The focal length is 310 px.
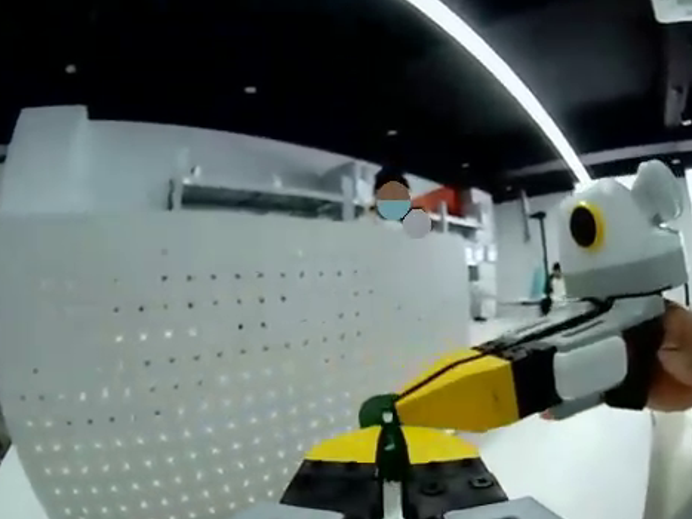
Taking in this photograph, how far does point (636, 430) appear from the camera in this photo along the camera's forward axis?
304 mm

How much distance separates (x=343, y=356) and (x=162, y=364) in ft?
0.713

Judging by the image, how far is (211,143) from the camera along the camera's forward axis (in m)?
2.647

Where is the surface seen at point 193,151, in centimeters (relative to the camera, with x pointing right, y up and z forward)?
(-142.1, 99.0, 253.7)

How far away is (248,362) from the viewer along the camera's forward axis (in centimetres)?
30.6

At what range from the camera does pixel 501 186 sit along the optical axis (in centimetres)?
495.8

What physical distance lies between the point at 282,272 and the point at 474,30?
207.6 cm

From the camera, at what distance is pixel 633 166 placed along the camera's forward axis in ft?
11.072

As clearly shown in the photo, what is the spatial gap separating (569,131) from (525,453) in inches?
167.60

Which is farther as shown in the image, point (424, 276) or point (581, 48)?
point (581, 48)

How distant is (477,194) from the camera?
5023mm

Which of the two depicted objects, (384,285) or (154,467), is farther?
(384,285)

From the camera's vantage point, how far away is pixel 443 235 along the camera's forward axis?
523 mm

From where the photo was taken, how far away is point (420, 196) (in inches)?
173.06

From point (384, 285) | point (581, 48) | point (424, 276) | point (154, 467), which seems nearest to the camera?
point (154, 467)

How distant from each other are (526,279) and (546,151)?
6.890 feet

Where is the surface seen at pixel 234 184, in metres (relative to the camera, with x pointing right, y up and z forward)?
(-0.840, 0.562, 2.217)
